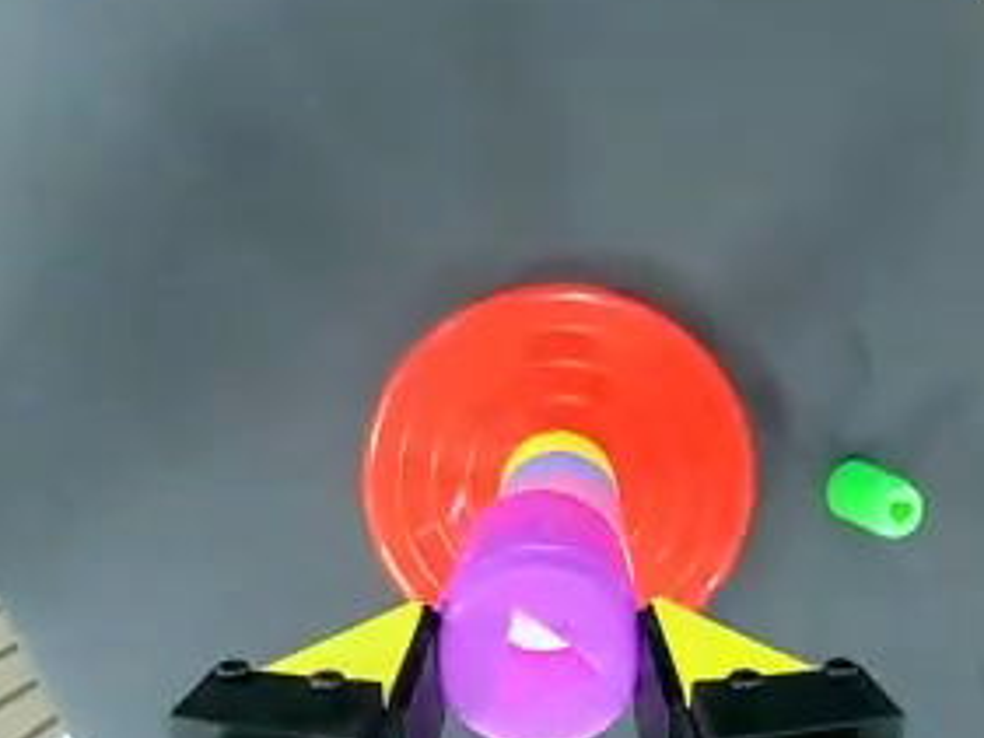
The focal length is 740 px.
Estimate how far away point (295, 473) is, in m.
0.328
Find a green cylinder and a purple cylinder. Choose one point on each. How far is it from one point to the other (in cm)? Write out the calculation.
Green cylinder: pixel (873, 498), depth: about 28.9 cm
Purple cylinder: pixel (541, 603), depth: about 9.6 cm
Difference in the image plane: about 13.7 cm
Depth difference = 28.9 - 9.6 = 19.3 cm
Total distance = sqrt(difference in the image plane^2 + depth difference^2) = sqrt(13.7^2 + 19.3^2) = 23.7 cm
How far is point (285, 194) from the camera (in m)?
0.330
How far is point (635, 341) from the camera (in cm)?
30.9
